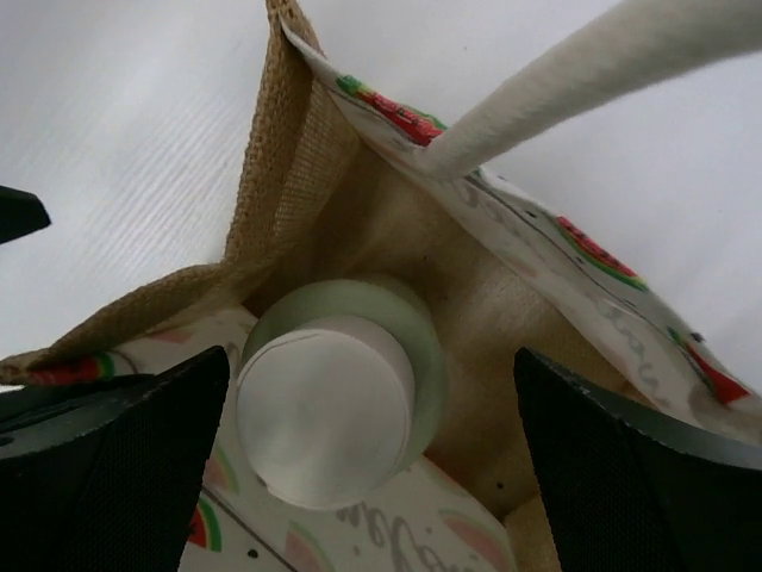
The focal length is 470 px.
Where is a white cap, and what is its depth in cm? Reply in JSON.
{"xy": [326, 393], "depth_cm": 11.7}
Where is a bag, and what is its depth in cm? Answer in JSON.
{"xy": [358, 185], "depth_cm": 26.5}
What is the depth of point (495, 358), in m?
0.263
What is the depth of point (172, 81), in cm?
26.5
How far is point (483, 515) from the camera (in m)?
0.248
